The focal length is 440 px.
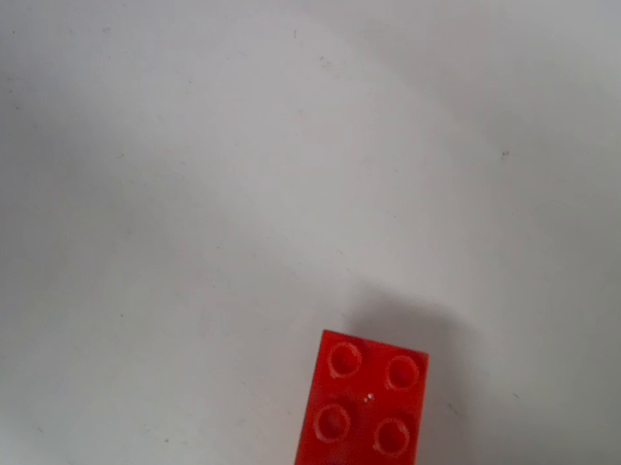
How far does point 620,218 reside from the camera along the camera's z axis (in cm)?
18.4

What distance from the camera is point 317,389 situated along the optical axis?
0.391ft

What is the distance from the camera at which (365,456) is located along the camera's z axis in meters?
0.11

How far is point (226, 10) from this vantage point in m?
0.23

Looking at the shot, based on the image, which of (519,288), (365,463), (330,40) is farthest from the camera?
(330,40)

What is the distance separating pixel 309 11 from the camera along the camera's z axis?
0.755 feet

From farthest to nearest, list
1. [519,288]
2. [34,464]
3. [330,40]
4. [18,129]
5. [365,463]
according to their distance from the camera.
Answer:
[330,40] > [18,129] > [519,288] > [34,464] > [365,463]

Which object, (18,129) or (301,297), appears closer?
(301,297)

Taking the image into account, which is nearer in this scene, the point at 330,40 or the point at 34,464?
the point at 34,464

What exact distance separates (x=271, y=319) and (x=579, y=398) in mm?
119

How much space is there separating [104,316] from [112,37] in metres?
0.13

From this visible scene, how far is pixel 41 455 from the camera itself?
14.8 cm

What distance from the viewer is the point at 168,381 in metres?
0.16

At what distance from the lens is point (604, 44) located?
224 millimetres

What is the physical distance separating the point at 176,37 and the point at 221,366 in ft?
0.48

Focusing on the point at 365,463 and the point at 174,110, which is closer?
the point at 365,463

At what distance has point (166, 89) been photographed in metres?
0.21

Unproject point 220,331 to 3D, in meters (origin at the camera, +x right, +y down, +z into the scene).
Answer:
(-0.032, 0.035, 0.165)

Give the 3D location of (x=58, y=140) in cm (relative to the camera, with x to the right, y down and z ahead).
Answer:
(-10.4, -3.4, 19.9)

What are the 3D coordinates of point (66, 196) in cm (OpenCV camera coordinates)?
(-9.7, -1.2, 18.8)

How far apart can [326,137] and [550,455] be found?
0.15 m

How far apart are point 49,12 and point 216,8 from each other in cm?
7.7

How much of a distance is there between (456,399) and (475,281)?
4.5 cm
